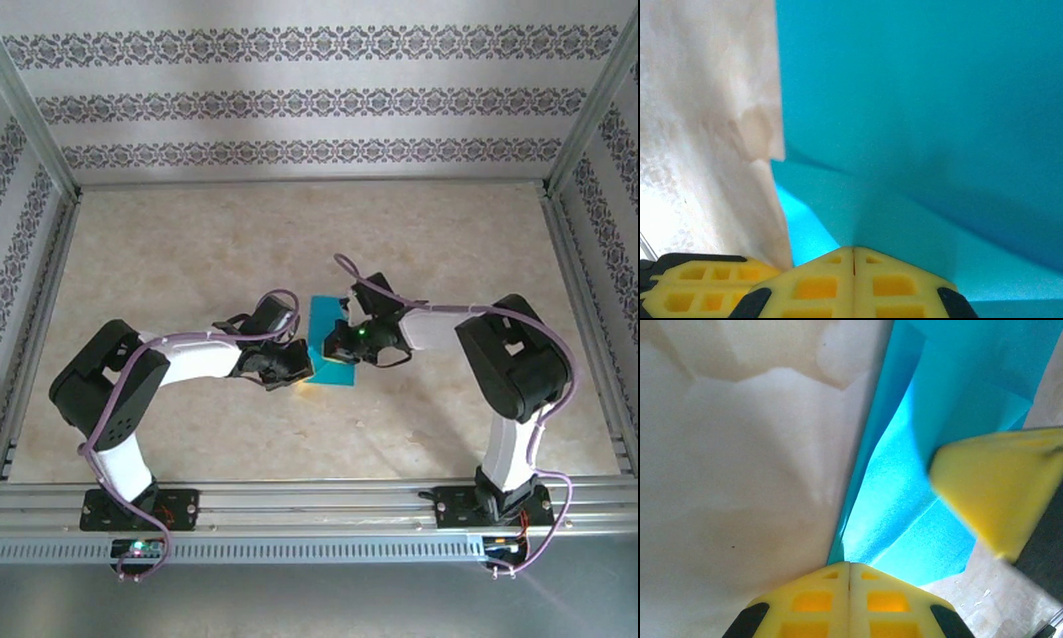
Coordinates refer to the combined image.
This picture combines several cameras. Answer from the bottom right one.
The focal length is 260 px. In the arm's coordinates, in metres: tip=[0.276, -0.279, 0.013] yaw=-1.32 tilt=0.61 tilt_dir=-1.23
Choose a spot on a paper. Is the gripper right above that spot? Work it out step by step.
Paper: at (904, 499)
Going straight down, the gripper lands at: (847, 574)
Error right in the picture ≈ 0.024 m
Error up in the picture ≈ 0.025 m
Picture right, in the arm's axes = (cos(yaw), sin(yaw)) = (cos(-1.32), sin(-1.32)) = (0.248, -0.969)
Picture up, in the arm's axes = (-sin(yaw), cos(yaw)) = (0.969, 0.248)
Move = error right · picture right + error up · picture up = 0.024 · (0.248, -0.969) + 0.025 · (0.969, 0.248) = (0.030, -0.017) m
New position = tip + move = (0.276, -0.279) + (0.030, -0.017) = (0.306, -0.296) m
Length of the move = √(0.030² + (-0.017)²) = 0.034 m
Lined up (within 0.02 m)? 0.034 ≥ 0.02, so no
